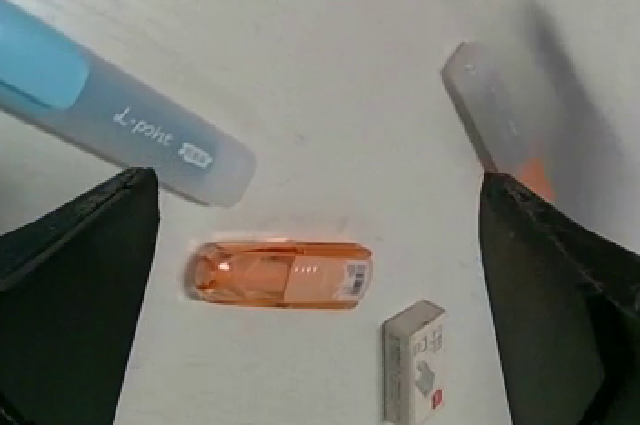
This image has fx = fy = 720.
1. How far ahead of the fingertips is the light blue highlighter, measured along the gripper's pointing direction? In cm, please. Roughly is fine. Digits only.
4
2. Relative to my gripper, is the whitish block on the left or the right?
right
3. Along the approach direction, how far is the whitish block past the fingertips? In cm, please. Roughly is fine. Digits only.
4
4. how far is the light blue highlighter off the gripper centerline, left or right? In cm, please. Roughly is fine. Digits only. Count right as positive.
-7
